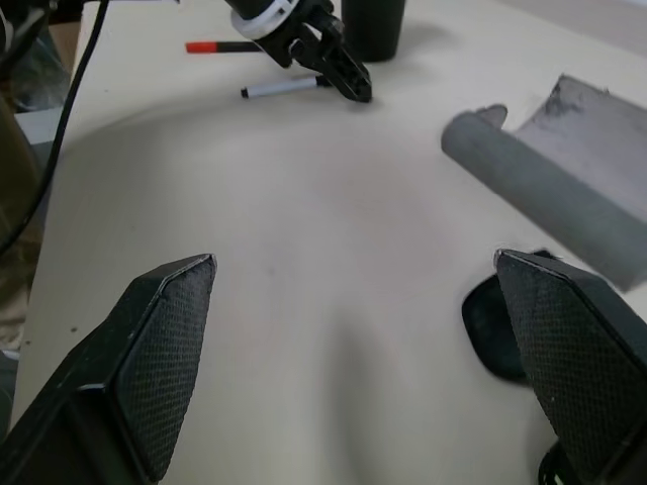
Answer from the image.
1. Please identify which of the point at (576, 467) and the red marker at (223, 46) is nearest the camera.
It's the point at (576, 467).
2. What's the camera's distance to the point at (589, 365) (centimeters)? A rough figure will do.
It's roughly 7 cm from the lens.
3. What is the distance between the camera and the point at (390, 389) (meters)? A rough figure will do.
0.17 m, roughly.
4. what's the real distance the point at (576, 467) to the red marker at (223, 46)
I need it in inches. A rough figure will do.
approx 19 in
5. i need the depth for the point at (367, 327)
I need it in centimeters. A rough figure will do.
I'd say 19 cm.
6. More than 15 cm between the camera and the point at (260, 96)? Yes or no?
Yes
